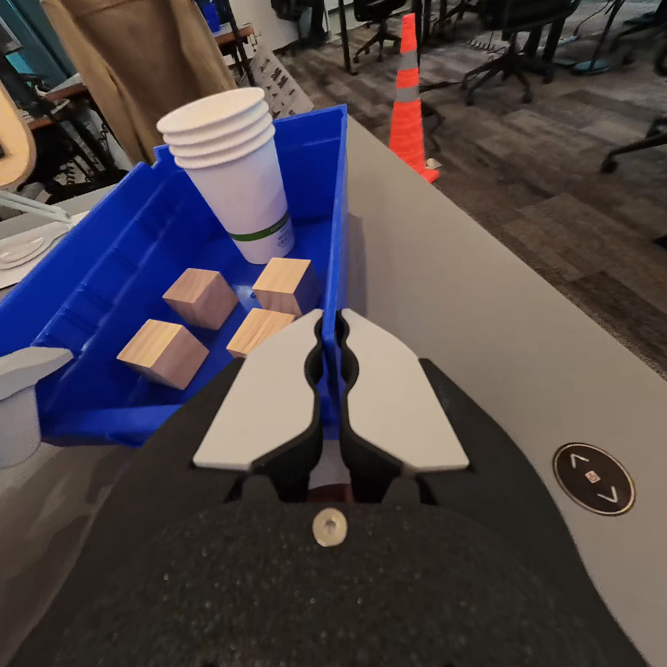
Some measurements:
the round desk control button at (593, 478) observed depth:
14.9 cm
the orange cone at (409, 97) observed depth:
134.9 cm
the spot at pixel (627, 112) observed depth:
170.5 cm
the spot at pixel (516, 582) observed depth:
4.3 cm
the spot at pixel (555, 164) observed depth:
153.9 cm
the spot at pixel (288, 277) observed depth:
22.6 cm
